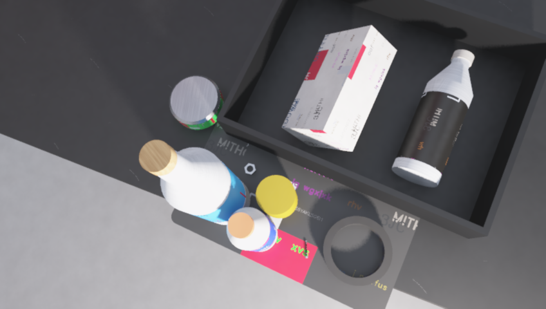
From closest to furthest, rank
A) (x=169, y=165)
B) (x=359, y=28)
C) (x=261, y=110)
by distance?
(x=169, y=165) → (x=359, y=28) → (x=261, y=110)

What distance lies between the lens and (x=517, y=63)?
0.67m

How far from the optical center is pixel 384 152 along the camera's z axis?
2.175 feet

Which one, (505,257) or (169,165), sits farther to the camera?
(505,257)

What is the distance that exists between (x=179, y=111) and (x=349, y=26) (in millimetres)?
316

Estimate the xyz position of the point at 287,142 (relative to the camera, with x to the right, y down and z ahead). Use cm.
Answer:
(2.3, -1.9, 68.4)

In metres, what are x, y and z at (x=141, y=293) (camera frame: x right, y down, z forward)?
(-0.466, 0.491, 1.518)

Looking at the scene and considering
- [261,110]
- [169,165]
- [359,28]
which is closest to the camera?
[169,165]

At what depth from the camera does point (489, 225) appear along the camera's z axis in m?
0.55

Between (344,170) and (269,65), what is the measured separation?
0.24 m

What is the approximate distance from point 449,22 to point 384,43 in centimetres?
13.2

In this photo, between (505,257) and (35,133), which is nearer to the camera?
(505,257)

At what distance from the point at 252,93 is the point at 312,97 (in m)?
0.13

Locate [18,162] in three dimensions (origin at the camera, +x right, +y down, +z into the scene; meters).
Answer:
(-1.002, 0.032, 1.690)

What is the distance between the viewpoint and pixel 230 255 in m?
1.51

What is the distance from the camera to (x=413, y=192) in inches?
25.36

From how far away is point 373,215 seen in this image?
25.41 inches

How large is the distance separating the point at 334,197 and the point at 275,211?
107 mm

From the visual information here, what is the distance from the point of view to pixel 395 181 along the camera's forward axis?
65.1 centimetres

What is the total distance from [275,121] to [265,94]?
51mm

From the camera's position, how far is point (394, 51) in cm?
62.2

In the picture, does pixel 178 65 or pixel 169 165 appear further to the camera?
pixel 178 65

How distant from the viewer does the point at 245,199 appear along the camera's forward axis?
630 millimetres
